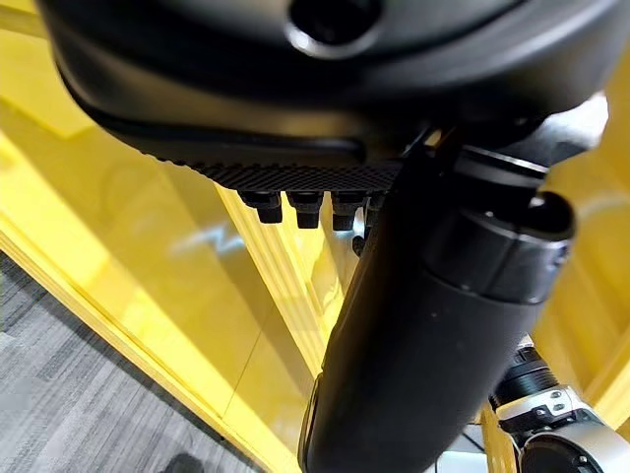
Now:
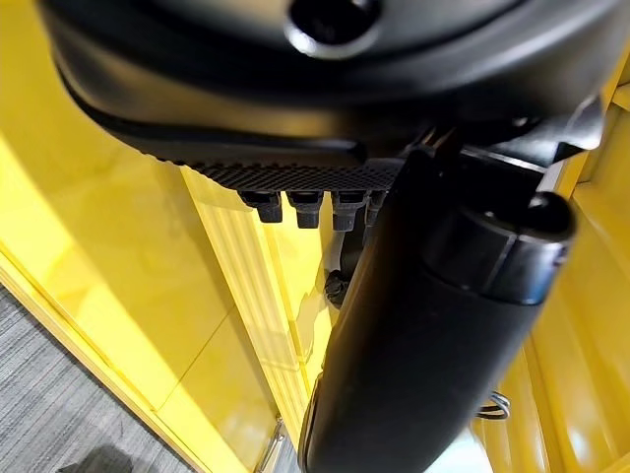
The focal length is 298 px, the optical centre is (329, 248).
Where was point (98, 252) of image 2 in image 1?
[166, 302]
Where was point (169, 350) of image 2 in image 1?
[224, 367]
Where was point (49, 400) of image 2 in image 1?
[135, 422]
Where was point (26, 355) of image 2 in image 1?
[113, 389]
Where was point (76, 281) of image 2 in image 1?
[155, 327]
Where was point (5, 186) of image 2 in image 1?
[101, 269]
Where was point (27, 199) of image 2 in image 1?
[115, 274]
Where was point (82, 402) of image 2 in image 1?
[159, 420]
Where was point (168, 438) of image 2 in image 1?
[233, 438]
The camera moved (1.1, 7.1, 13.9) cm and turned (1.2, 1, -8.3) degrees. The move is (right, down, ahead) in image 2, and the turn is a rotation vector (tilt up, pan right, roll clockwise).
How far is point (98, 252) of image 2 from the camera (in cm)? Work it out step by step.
Match in image 1: (166, 302)
Lens distortion: small
Without the rotation = (166, 302) rotated by (-1.2, -1, 8.3) degrees = (152, 284)
Parallax in x = 152 - 98 = 54 px
Pixels from centre = 152 - 329 = -177 px
Depth = (focal length * move right - pixels from centre * move ahead) / parallax = (298 * 1.1 - (-177) * 13.9) / 54 = (327.8 - (-2460.3)) / 54 = 2788.1 / 54 = 51.6 cm
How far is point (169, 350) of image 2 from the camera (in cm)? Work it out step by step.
Match in image 1: (224, 367)
Lens distortion: small
Without the rotation = (224, 367) rotated by (-1.2, -1, 8.3) degrees = (200, 358)
Parallax in x = 200 - 169 = 31 px
Pixels from centre = 200 - 329 = -129 px
Depth = (focal length * move right - pixels from centre * move ahead) / parallax = (298 * 1.1 - (-129) * 13.9) / 31 = (327.8 - (-1793.1)) / 31 = 2120.9 / 31 = 68.4 cm
